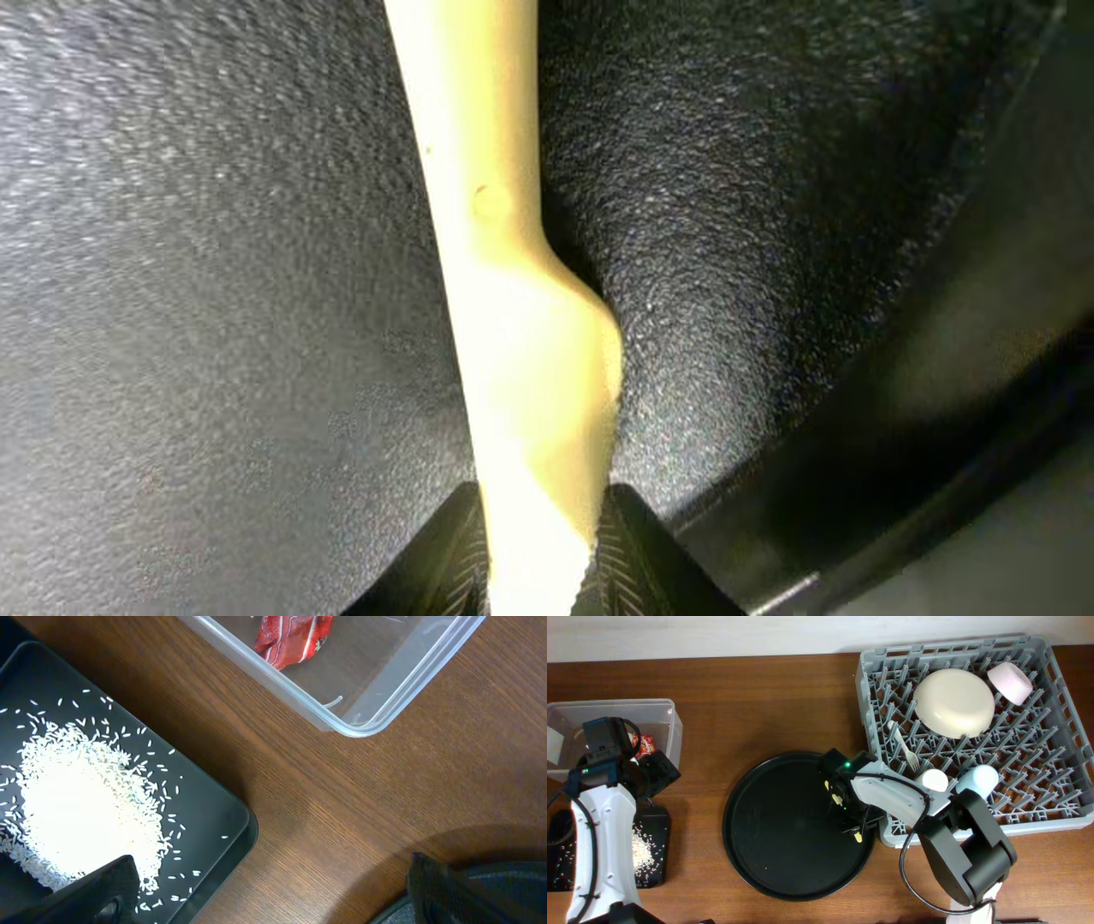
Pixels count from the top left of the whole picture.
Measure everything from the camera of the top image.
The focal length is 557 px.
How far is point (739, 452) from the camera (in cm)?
9.7
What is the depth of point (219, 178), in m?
0.071
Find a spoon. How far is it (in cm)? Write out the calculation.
Position in the image: (515, 344)
Edge pixels: (451, 312), (589, 288)
Size in pixels = √((589 − 451)² + (312 − 288)²) = 140 px
Actual size ≈ 1.9 cm
Distance from the camera = focal length × actual size ÷ size in pixels = 557 × 1.9 ÷ 140 = 7.6 cm
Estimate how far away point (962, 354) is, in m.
0.082
